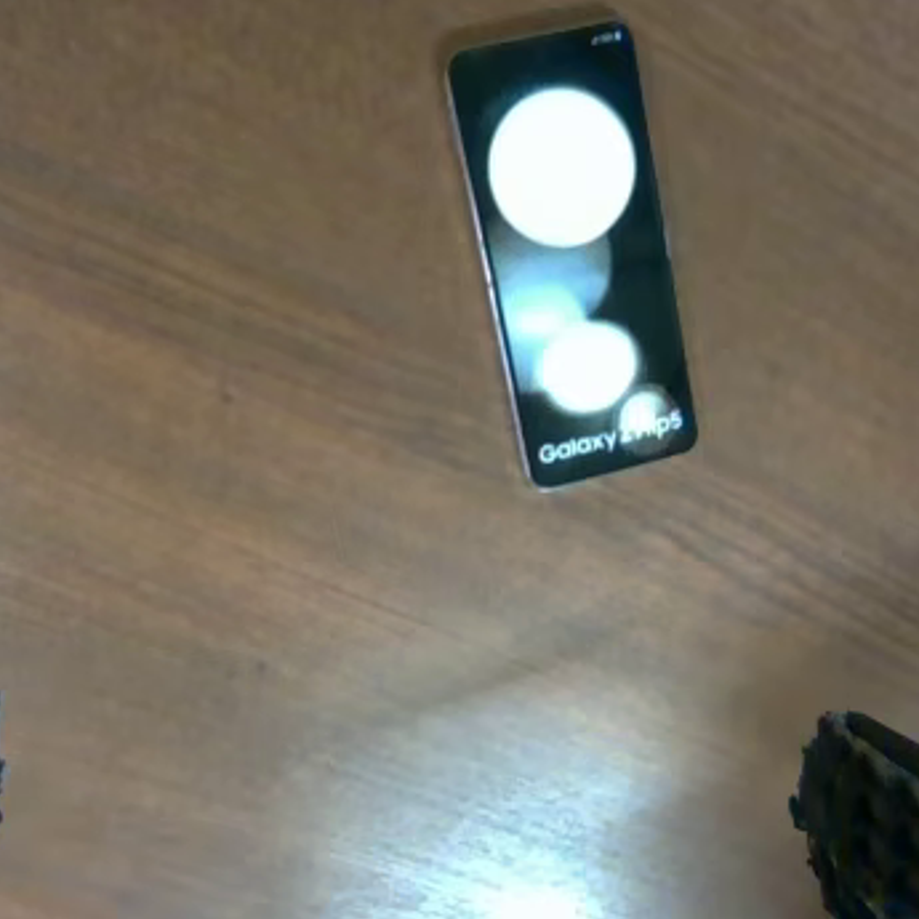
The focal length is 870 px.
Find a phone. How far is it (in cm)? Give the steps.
Position in the image: (550, 107)
Opposite edges: (536, 36), (610, 469)
Size in the image = √((610 - 536)² + (469 - 36)²) = 439 px
Real size ≈ 16.4 cm
Depth = focal length · real size / size in the image = 870 · 16.4 / 439 = 32.5 cm
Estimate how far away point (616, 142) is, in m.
0.322
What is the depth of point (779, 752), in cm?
38.3
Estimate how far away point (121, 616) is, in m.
0.327
